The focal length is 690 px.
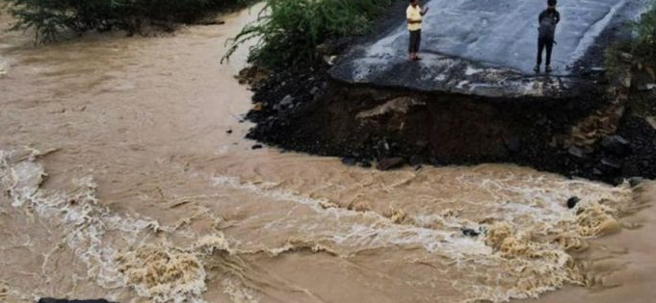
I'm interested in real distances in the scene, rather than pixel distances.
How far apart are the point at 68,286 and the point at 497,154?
7.05 metres

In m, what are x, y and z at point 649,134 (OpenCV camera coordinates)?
(5.60, -0.30, 11.77)

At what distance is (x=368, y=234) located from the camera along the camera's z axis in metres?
10.3

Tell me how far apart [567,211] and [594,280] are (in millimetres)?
1558

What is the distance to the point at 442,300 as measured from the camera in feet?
29.1

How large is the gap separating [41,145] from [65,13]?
26.2 feet

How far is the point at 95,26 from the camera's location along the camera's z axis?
2023 centimetres

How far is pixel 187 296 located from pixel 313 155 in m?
4.09

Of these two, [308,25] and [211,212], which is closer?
[211,212]

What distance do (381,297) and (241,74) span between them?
8.48 metres

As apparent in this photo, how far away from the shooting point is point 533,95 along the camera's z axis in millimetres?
11667

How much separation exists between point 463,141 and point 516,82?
1451 millimetres

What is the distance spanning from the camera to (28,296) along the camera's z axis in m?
9.40

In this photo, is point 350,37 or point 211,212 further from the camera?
point 350,37

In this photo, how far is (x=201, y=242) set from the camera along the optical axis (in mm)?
10204

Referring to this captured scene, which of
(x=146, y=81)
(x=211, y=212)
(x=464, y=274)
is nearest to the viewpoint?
(x=464, y=274)

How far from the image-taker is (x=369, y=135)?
12.4 metres

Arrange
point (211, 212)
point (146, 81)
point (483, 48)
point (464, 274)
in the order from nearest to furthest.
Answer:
point (464, 274), point (211, 212), point (483, 48), point (146, 81)

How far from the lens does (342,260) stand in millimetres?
9762

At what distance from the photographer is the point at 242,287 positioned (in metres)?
9.40

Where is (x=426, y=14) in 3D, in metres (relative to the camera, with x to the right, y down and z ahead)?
(2.30, -3.20, 15.92)

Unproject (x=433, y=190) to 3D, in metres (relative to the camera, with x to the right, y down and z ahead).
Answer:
(1.73, 0.64, 11.15)

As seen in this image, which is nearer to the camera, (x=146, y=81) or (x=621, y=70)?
(x=621, y=70)
